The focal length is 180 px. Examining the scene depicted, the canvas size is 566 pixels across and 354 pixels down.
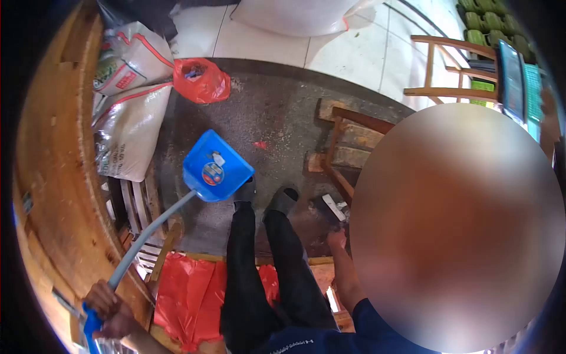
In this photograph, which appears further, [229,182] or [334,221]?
[334,221]

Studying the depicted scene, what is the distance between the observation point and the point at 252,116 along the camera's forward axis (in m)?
0.780

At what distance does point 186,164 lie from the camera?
624mm

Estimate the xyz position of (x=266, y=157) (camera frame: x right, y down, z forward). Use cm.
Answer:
(-11.5, -12.9, 88.2)

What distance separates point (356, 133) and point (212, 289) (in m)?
0.870

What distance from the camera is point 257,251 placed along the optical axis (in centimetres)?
114.4

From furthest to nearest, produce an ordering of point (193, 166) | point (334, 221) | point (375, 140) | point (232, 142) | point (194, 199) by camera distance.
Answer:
point (334, 221) > point (194, 199) > point (232, 142) > point (375, 140) > point (193, 166)

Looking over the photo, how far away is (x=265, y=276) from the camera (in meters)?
0.717

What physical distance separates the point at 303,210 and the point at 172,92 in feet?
3.128

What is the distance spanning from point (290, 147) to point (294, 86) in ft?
0.985

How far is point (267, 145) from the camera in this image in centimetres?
85.7

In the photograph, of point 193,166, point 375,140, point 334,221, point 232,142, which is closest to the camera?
point 193,166

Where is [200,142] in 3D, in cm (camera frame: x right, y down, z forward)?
(-35.6, -16.6, 65.1)

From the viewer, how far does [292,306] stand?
46.6 centimetres

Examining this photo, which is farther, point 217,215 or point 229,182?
point 217,215

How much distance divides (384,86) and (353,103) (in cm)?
20.7

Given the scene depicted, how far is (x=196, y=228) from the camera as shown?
1009 millimetres

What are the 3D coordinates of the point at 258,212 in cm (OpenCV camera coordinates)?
(-17.6, 16.4, 101.4)

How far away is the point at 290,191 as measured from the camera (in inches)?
37.52

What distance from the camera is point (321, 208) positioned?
1044 millimetres

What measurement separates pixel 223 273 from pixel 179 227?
1.545 ft

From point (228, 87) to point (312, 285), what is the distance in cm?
81.4

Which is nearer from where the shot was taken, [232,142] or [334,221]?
[232,142]
